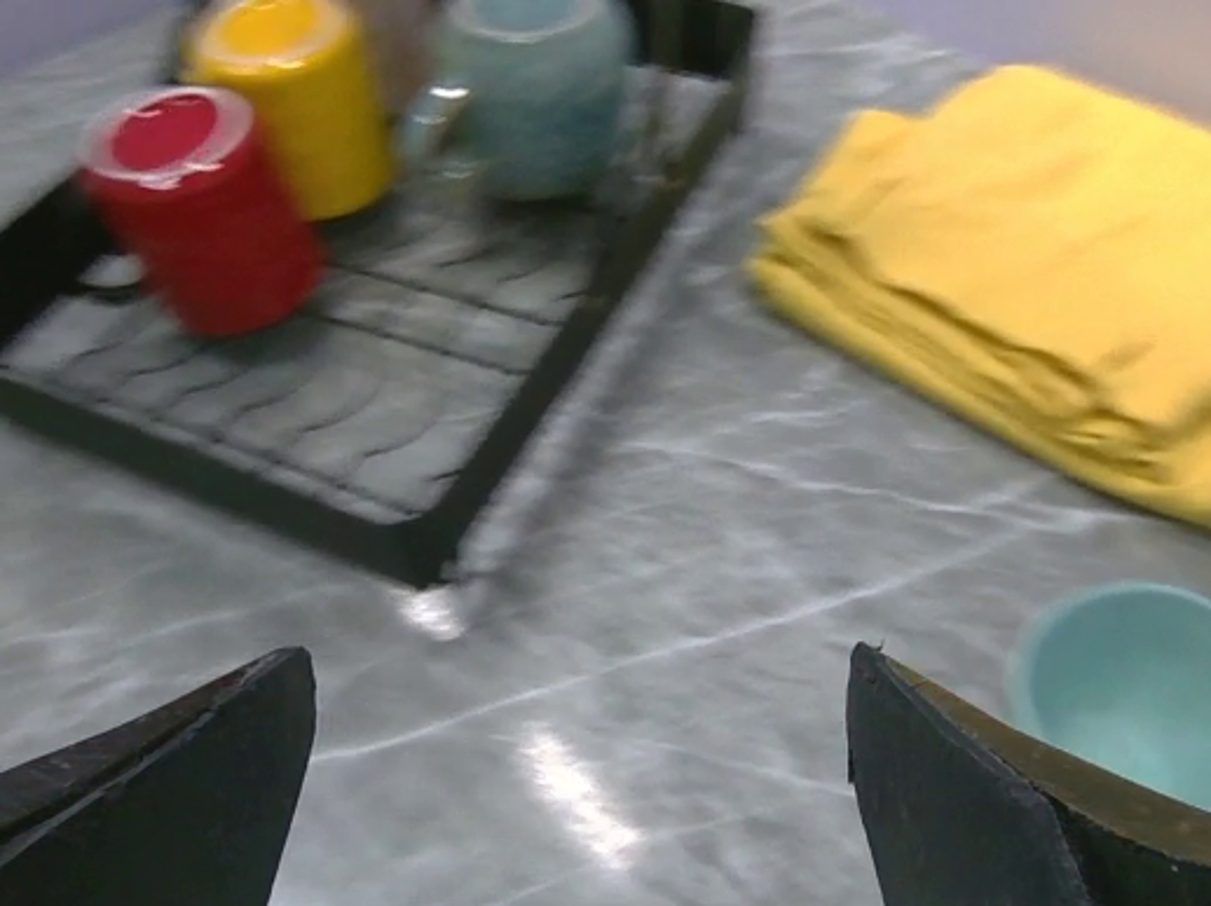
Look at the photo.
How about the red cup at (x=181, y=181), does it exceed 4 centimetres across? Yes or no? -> yes
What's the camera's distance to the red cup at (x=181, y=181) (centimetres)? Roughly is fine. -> about 40 centimetres
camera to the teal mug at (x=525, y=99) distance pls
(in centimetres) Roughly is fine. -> about 46 centimetres
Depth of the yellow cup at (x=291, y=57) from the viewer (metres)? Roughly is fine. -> about 0.45 metres
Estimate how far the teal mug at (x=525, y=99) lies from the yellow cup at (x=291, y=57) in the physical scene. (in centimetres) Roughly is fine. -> about 12 centimetres
